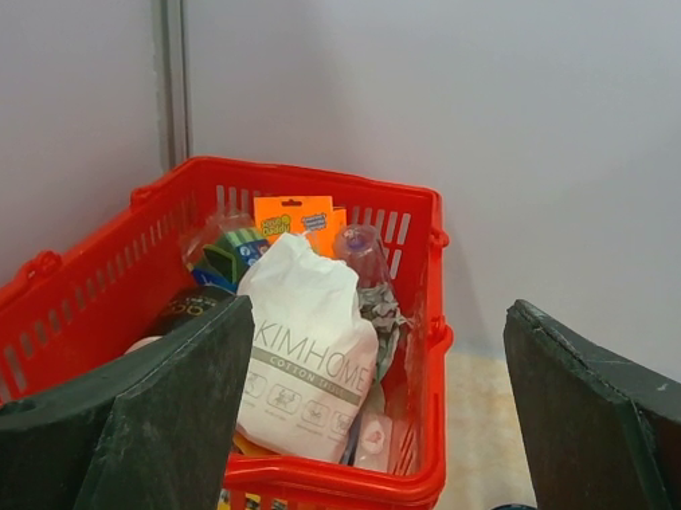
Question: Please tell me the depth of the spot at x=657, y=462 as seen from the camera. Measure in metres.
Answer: 0.065 metres

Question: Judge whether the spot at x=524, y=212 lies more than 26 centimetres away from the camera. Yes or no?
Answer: yes

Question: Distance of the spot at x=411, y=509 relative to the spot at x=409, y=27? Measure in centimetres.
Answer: 49.8 centimetres

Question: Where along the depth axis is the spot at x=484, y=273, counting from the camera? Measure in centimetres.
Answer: 70.5 centimetres

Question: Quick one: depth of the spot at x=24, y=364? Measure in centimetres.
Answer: 39.5 centimetres

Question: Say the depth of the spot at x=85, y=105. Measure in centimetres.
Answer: 52.4 centimetres

